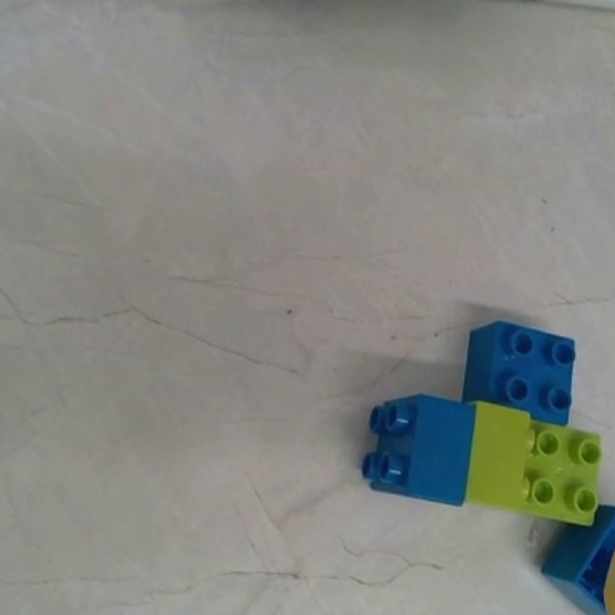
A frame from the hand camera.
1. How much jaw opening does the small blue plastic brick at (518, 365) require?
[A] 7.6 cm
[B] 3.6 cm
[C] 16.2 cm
[B]
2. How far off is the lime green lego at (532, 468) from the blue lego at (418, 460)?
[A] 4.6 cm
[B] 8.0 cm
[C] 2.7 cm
[A]
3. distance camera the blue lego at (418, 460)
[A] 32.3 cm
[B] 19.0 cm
[B]
